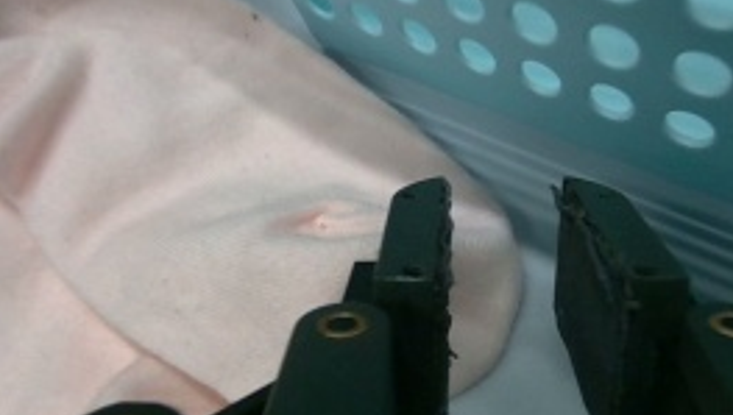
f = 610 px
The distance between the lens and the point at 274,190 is 13.1 cm.
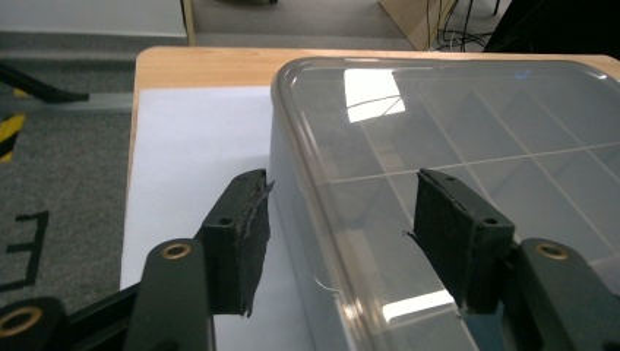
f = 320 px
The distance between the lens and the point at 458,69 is 25.5 cm.
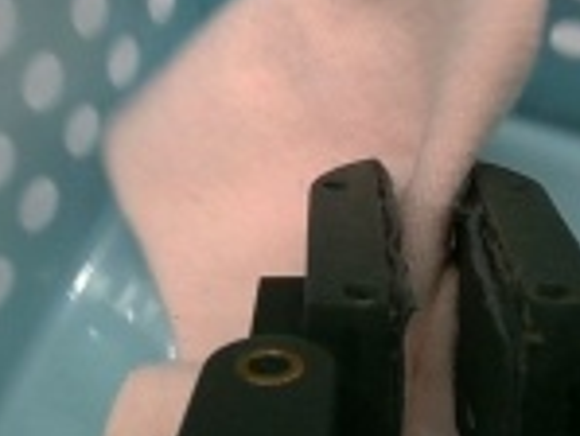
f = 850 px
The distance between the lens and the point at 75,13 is 13.8 cm.
